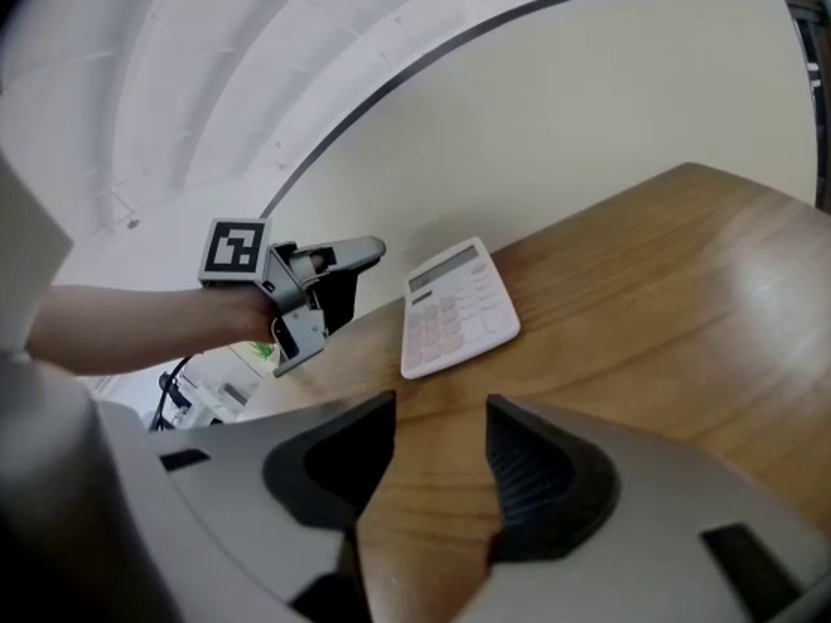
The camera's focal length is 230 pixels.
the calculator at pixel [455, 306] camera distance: 22.9 cm
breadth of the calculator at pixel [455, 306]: 12.1 cm
